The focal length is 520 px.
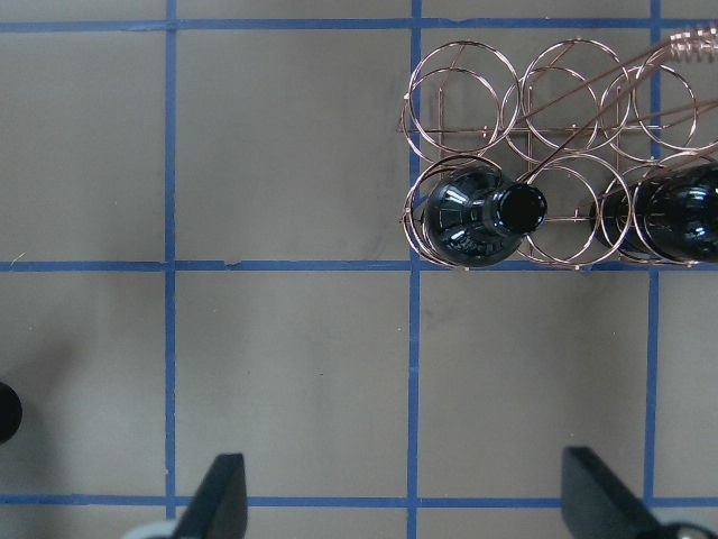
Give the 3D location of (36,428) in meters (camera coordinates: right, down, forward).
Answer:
(-0.335, 0.165, 0.525)

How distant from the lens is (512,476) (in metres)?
0.52

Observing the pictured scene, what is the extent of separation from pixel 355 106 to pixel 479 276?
0.686ft

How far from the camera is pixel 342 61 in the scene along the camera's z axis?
51.1 cm

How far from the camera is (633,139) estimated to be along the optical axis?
51.0 cm

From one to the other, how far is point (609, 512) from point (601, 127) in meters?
0.47

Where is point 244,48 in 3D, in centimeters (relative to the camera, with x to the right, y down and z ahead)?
(-12.0, -21.4, 51.1)

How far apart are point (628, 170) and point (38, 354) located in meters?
0.60

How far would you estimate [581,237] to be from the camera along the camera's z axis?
1.679 ft

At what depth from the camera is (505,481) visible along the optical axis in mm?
521

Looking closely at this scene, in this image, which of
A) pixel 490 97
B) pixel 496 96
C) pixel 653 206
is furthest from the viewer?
pixel 490 97

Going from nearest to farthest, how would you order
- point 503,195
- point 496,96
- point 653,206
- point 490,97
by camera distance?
point 503,195 < point 653,206 < point 496,96 < point 490,97

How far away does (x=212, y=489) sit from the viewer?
4.80 inches

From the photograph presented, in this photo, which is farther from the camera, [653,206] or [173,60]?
[173,60]

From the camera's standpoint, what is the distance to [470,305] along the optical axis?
516 millimetres

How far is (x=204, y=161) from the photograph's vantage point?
515mm

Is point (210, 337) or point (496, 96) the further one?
point (210, 337)

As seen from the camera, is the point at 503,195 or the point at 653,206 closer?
the point at 503,195

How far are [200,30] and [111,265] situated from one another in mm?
249

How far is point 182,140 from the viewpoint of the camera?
51.5 centimetres

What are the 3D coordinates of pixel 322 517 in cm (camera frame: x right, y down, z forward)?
(-4.4, 25.4, 52.4)

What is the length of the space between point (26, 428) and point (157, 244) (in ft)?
0.76

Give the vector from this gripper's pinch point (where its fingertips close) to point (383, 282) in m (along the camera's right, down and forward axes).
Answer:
(0.006, -0.044, 0.357)

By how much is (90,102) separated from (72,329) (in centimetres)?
22.8

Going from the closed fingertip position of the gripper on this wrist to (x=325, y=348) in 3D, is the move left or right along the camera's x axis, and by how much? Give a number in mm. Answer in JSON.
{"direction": "left", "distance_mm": 51}

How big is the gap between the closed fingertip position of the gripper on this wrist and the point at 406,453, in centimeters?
38.5

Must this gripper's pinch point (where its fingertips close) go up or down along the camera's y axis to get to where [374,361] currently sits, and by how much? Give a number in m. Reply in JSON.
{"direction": "down", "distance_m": 0.035}
